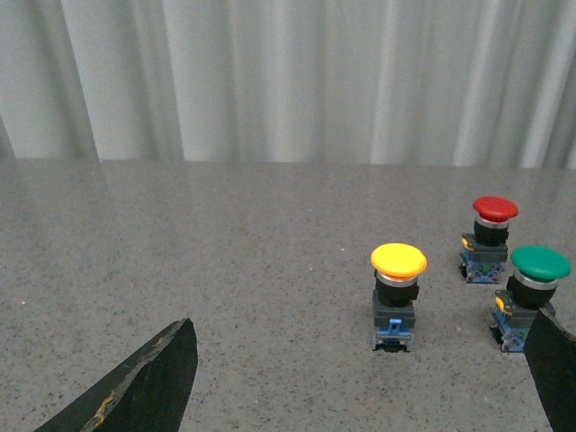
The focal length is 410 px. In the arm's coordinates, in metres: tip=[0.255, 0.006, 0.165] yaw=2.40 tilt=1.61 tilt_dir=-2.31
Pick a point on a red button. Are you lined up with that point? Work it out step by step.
Red button: at (494, 229)
Spot straight below the gripper: below the picture
Offset right in the picture: about 0.147 m
Offset up in the picture: about 0.238 m
Picture right, in the arm's axes = (cos(yaw), sin(yaw)) = (cos(2.40), sin(2.40)) = (-0.737, 0.675)
Picture up, in the arm's axes = (-sin(yaw), cos(yaw)) = (-0.675, -0.737)
Move = offset right * picture right + offset up * picture up = 0.147 * (-0.737, 0.675) + 0.238 * (-0.675, -0.737) = (-0.269, -0.076) m
Target = tip + move = (0.255, 0.006) + (-0.269, -0.076) = (-0.014, -0.070) m
Length of the move = sqrt((-0.269)^2 + (-0.076)^2) = 0.280 m
Lined up (within 0.02 m)? 0.280 >= 0.02, so no
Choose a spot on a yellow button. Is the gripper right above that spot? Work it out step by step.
Yellow button: at (398, 287)
Spot straight below the gripper: below the picture
Offset right in the picture: about 0.047 m
Offset up in the picture: about 0.150 m
Picture right, in the arm's axes = (cos(yaw), sin(yaw)) = (cos(2.40), sin(2.40)) = (-0.737, 0.675)
Picture up, in the arm's axes = (-sin(yaw), cos(yaw)) = (-0.675, -0.737)
Move = offset right * picture right + offset up * picture up = 0.047 * (-0.737, 0.675) + 0.150 * (-0.675, -0.737) = (-0.136, -0.079) m
Target = tip + move = (0.255, 0.006) + (-0.136, -0.079) = (0.119, -0.073) m
Length of the move = sqrt((-0.136)^2 + (-0.079)^2) = 0.157 m
Lined up (within 0.02 m)? 0.157 >= 0.02, so no
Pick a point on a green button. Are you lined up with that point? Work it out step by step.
Green button: at (538, 283)
Spot straight below the gripper: below the picture
Offset right in the picture: about 0.142 m
Offset up in the picture: about 0.148 m
Picture right, in the arm's axes = (cos(yaw), sin(yaw)) = (cos(2.40), sin(2.40)) = (-0.737, 0.675)
Picture up, in the arm's axes = (-sin(yaw), cos(yaw)) = (-0.675, -0.737)
Move = offset right * picture right + offset up * picture up = 0.142 * (-0.737, 0.675) + 0.148 * (-0.675, -0.737) = (-0.205, -0.013) m
Target = tip + move = (0.255, 0.006) + (-0.205, -0.013) = (0.050, -0.007) m
Length of the move = sqrt((-0.205)^2 + (-0.013)^2) = 0.205 m
Lined up (within 0.02 m)? 0.205 >= 0.02, so no
